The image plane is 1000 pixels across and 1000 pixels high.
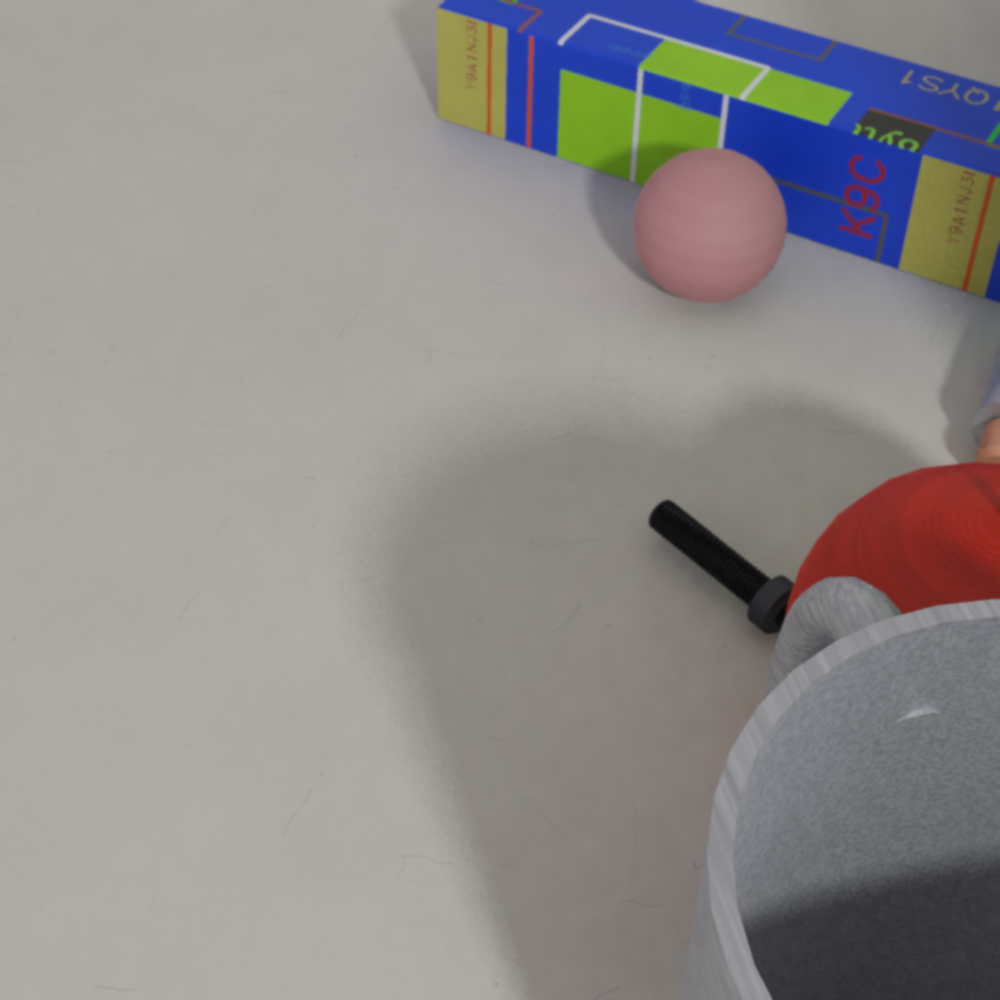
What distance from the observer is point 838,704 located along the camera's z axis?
0.759ft

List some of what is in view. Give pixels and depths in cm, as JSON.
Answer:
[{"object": "mug", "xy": [860, 812], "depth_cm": 25.6}]

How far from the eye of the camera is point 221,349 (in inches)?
17.56

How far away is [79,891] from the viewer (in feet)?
1.084

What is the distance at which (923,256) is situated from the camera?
0.466m

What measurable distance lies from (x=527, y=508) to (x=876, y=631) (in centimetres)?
18.4

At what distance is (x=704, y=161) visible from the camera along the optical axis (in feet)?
1.442

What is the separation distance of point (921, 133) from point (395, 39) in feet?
0.608

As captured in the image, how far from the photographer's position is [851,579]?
261 millimetres

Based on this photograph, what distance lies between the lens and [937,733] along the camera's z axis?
0.246 meters

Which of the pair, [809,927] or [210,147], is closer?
[809,927]

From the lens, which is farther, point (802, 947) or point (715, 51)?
point (715, 51)

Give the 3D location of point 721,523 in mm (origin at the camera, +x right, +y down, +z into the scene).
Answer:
(51, 5, 403)

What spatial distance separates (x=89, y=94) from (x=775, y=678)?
33.7 cm

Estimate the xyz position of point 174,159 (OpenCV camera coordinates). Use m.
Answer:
(-0.095, -0.099, 0.508)

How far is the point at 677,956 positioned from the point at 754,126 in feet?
0.782

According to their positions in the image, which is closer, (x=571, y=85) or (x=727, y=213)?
(x=727, y=213)

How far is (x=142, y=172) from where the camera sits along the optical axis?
503 millimetres
